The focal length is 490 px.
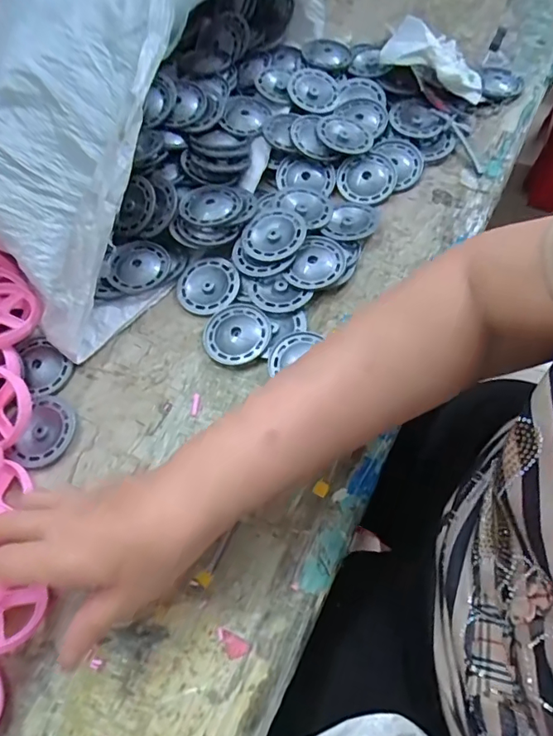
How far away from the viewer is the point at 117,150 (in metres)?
0.38

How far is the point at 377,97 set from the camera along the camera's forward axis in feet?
1.71

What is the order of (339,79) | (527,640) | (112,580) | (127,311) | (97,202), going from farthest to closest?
(339,79) → (127,311) → (97,202) → (112,580) → (527,640)

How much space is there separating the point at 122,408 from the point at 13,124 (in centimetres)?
24.0

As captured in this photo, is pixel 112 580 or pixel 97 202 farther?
pixel 97 202

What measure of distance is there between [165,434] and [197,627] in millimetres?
140

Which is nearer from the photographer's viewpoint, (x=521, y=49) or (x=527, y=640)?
(x=527, y=640)

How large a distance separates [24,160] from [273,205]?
208 mm

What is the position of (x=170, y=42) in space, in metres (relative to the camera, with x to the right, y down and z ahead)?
(-0.085, -0.263, 0.397)

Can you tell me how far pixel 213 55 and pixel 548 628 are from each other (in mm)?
603

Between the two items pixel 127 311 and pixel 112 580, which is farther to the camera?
pixel 127 311

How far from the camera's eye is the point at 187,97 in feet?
1.65

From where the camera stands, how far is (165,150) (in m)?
0.49

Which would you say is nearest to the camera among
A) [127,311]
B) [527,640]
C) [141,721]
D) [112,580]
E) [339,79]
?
[527,640]

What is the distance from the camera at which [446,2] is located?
2.014 ft

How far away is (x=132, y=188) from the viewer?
456 millimetres

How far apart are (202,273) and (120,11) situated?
8.79 inches

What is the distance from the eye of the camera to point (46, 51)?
39.1 cm

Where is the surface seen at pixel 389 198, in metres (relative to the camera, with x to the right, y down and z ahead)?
(0.110, -0.166, 0.479)

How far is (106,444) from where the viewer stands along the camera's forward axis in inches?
15.33

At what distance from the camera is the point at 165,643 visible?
32.5cm

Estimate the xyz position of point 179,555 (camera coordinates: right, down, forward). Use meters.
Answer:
(-0.051, 0.099, 0.259)

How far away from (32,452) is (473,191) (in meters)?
0.46
